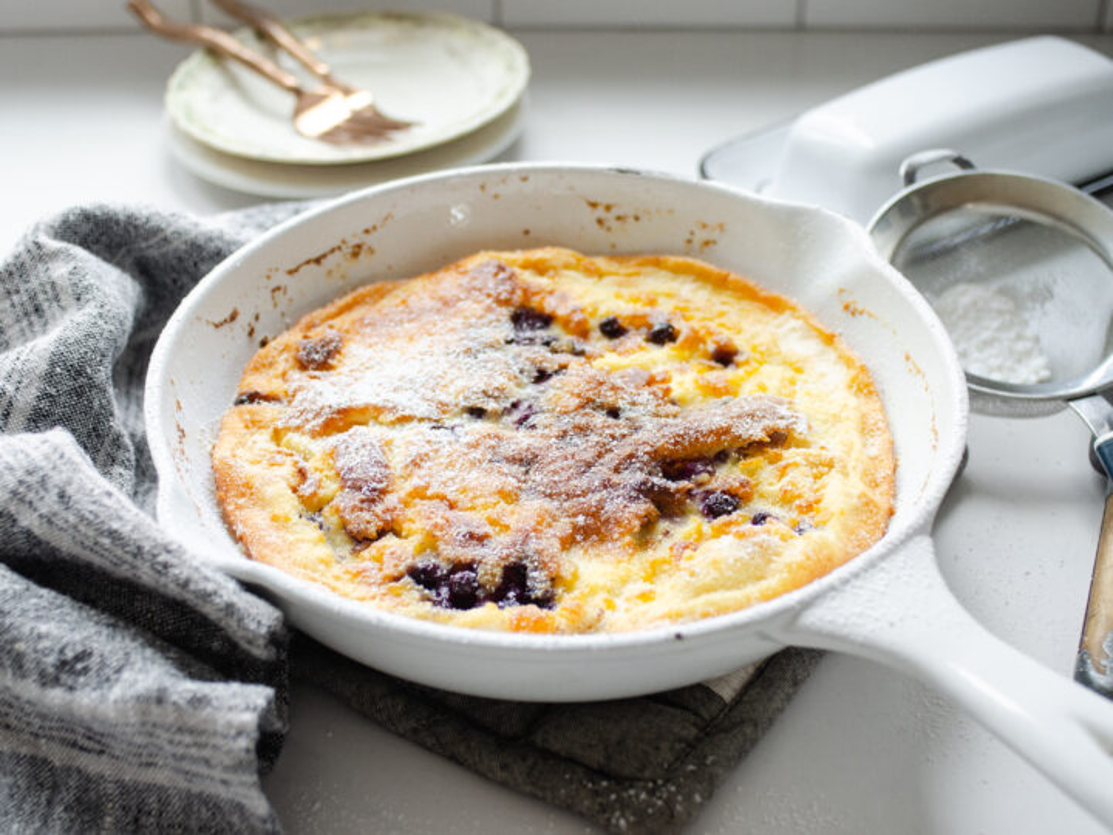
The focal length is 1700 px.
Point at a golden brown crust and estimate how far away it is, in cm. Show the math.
Pixel: (557, 443)
Edge pixels: (214, 452), (891, 447)
Size in the image = √((891 - 214)² + (452 - 447)²) = 677 px
Physical size ≈ 21.6 cm
Depth = focal length × physical size / size in the image = 1700 × 21.6 / 677 = 54.2 cm
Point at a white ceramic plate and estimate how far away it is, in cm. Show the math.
Pixel: (367, 59)
Edge pixels: (169, 112), (527, 65)
Size in the image = √((527 - 169)² + (112 - 65)²) = 361 px
Physical size ≈ 16.4 cm
Depth = focal length × physical size / size in the image = 1700 × 16.4 / 361 = 77.2 cm
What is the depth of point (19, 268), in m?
0.577
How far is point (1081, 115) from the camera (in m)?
0.692
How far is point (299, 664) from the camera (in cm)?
50.8
